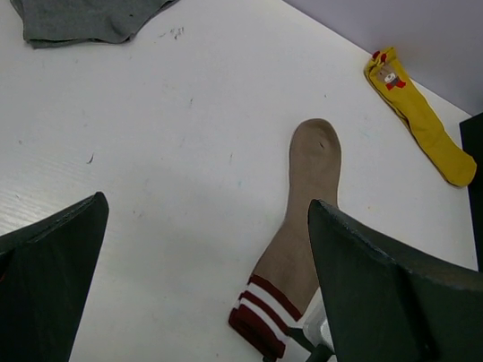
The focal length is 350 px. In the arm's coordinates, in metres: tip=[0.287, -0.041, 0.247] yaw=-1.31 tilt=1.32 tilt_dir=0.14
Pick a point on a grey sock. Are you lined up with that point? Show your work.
Grey sock: pixel (101, 0)
Where the gripper would land if it went straight down: (117, 267)
Error right in the picture ≈ -0.064 m
Error up in the picture ≈ 0.314 m
Picture right, in the arm's axes = (cos(yaw), sin(yaw)) = (cos(-1.31), sin(-1.31)) = (0.258, -0.966)
Picture up, in the arm's axes = (-sin(yaw), cos(yaw)) = (0.966, 0.258)
Move = error right × picture right + error up × picture up = -0.064 × (0.258, -0.966) + 0.314 × (0.966, 0.258) = (0.287, 0.143) m
Target = tip + move = (0.287, -0.041) + (0.287, 0.143) = (0.574, 0.102) m
Length of the move = √(0.287² + 0.143²) = 0.321 m
Lined up (within 0.02 m)? 0.321 ≥ 0.02, so no
